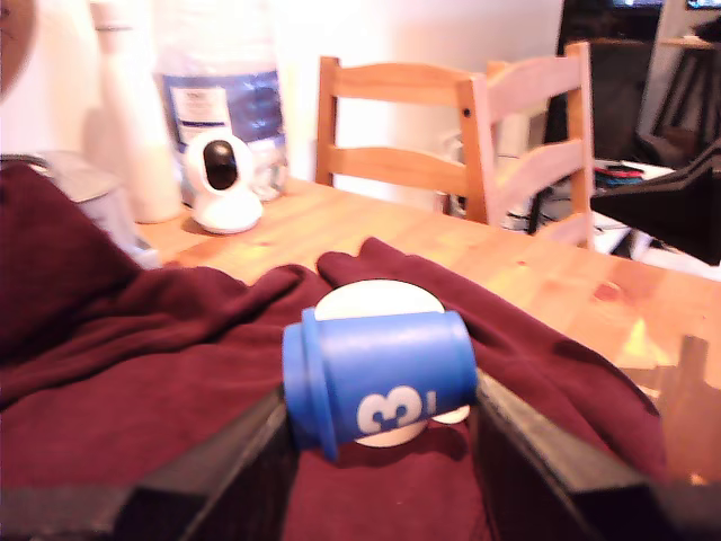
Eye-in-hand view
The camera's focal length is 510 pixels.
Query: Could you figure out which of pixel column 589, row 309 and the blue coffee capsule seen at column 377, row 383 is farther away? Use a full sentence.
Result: Measured from the camera, the farther of pixel column 589, row 309 and the blue coffee capsule seen at column 377, row 383 is pixel column 589, row 309.
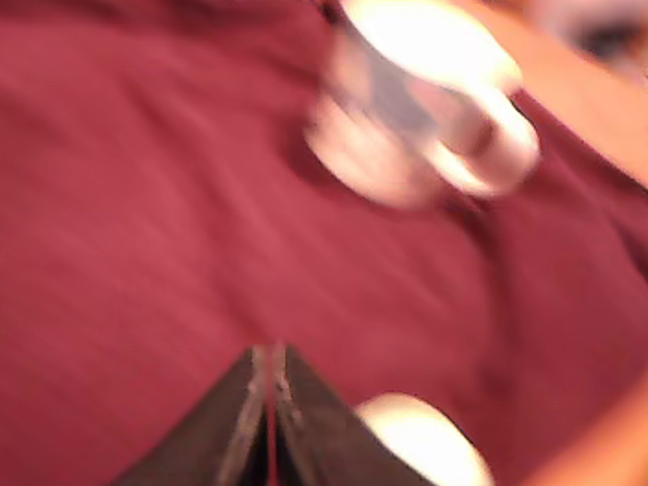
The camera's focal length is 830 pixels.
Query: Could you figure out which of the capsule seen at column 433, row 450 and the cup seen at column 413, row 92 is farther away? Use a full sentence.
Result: Measured from the camera, the farther of the capsule seen at column 433, row 450 and the cup seen at column 413, row 92 is the cup.
